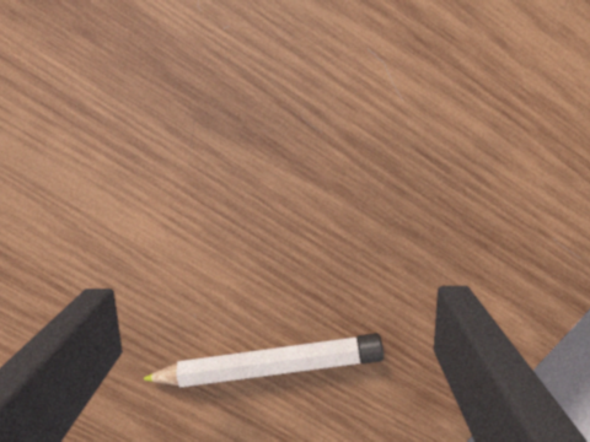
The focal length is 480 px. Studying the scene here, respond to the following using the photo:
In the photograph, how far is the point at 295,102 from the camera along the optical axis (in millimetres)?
163

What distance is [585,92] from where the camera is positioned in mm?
160

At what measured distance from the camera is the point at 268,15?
15.6cm

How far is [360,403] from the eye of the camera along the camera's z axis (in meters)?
0.198

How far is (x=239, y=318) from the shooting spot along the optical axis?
18.8 cm

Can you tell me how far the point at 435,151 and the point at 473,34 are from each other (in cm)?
3.9

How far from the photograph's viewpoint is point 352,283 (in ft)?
0.598

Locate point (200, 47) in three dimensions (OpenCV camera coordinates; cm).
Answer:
(-3.1, -5.8, 15.9)

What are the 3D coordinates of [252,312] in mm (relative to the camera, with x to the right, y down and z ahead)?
(-17, 36, 187)

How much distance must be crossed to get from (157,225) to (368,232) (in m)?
0.078

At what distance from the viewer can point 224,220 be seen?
176mm

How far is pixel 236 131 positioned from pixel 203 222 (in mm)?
36

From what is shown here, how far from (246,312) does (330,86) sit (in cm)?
9.1

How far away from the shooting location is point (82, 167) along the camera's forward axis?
17.1cm
